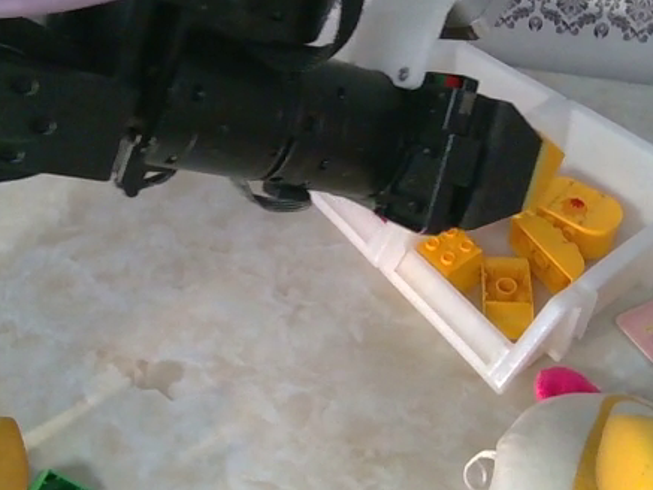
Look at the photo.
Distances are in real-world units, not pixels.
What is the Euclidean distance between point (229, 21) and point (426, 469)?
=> 28.4 centimeters
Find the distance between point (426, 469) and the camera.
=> 35.4 centimeters
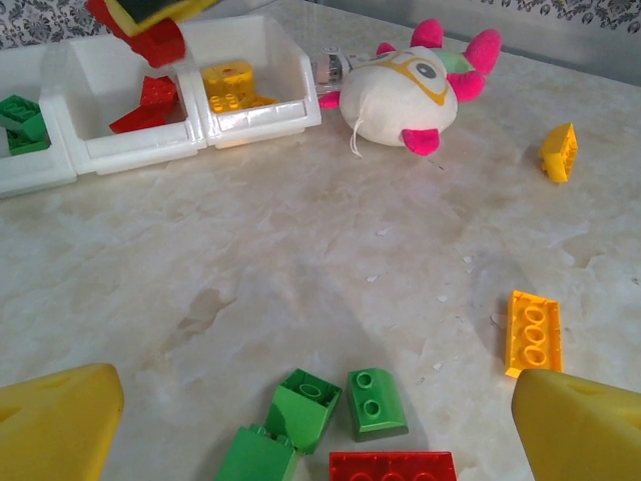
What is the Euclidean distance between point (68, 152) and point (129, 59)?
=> 17.2 centimeters
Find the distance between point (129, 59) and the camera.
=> 45.9 centimeters
